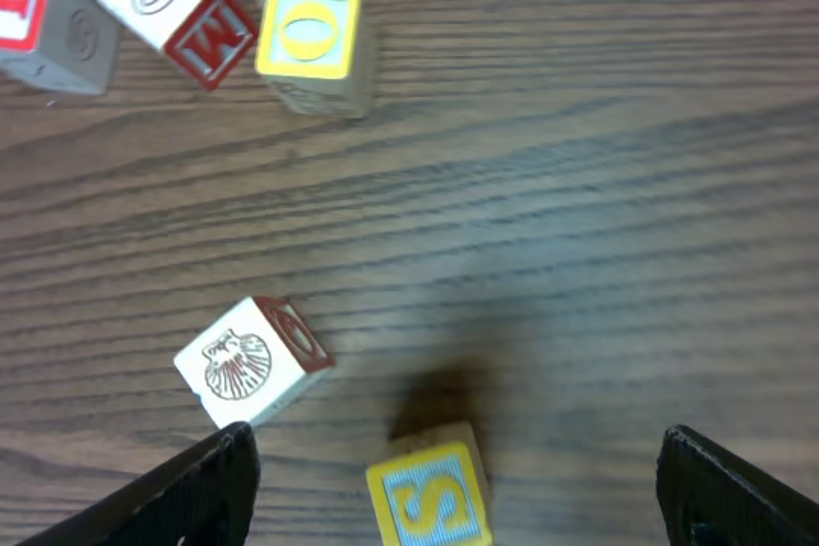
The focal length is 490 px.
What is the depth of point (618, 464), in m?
0.16
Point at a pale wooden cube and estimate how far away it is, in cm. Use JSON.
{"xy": [252, 363], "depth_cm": 14.2}
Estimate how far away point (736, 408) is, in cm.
16.0
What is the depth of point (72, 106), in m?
0.19
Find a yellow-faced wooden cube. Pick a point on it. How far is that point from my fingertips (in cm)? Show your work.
Where the fingertips would meet: pixel (453, 451), depth ≈ 9.5 cm
Yellow-faced wooden cube: pixel (426, 484), depth ≈ 13.4 cm
Forward = object depth − fingertip depth = 13.4 − 9.5 = 3.9 cm
Right of the fingertips ≈ -0.7 cm
Down from the fingertips ≈ 2.4 cm
Distance = √(forward² + right² + down²) = √(3.9² + (-0.7)² + 2.4²) = 4.6 cm
